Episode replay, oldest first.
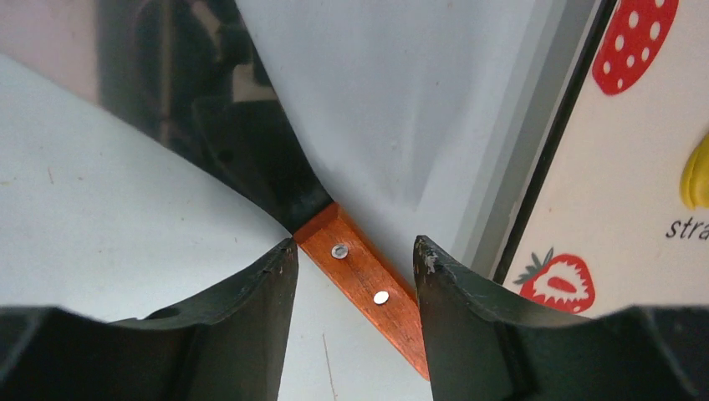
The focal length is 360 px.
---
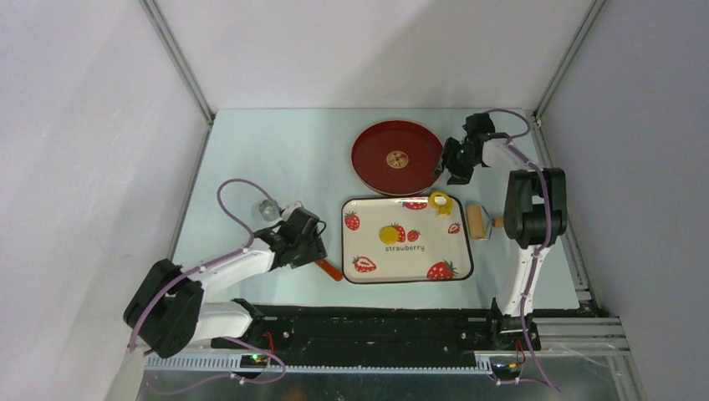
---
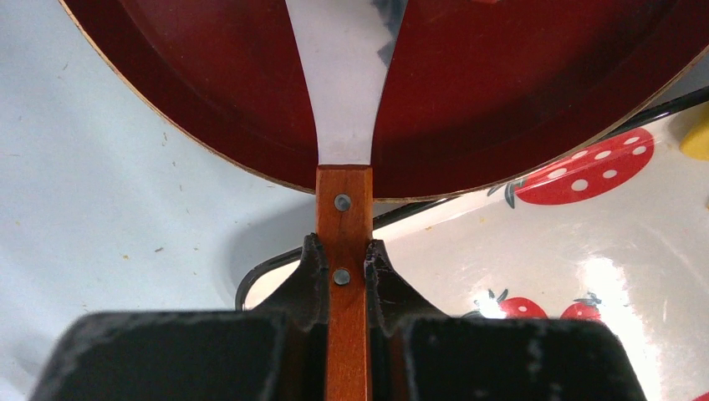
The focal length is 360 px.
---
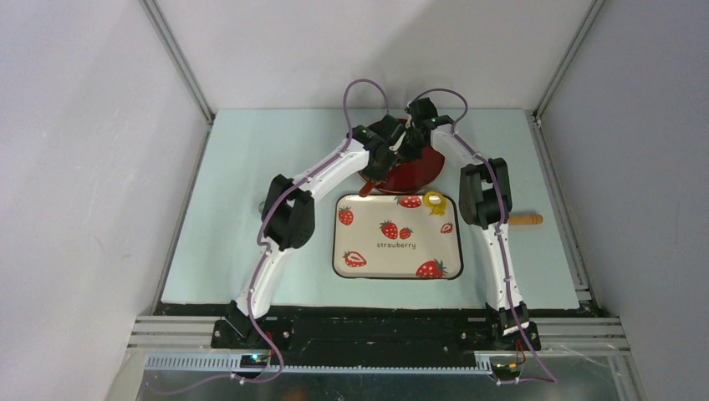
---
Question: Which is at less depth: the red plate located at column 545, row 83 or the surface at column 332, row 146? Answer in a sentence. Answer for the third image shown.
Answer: The surface at column 332, row 146 is closest.

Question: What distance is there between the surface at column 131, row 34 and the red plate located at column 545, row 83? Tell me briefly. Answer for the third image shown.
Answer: ~20.0 cm

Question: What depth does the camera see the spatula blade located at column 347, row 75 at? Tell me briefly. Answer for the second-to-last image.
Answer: Roughly 11.3 cm.

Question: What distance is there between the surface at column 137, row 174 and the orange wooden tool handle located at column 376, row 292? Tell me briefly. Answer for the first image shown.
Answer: 10.2 cm

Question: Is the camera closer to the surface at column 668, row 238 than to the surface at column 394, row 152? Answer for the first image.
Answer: No.

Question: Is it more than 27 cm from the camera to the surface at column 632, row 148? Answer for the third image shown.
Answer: No.

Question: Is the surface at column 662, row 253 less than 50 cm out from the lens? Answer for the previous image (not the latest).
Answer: Yes.

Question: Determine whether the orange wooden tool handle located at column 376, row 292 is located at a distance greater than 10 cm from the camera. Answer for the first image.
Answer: Yes.

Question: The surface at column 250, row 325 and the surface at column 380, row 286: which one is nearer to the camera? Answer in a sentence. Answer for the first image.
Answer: The surface at column 250, row 325 sits closer.

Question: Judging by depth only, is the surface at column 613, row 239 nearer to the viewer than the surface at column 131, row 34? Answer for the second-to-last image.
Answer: No.

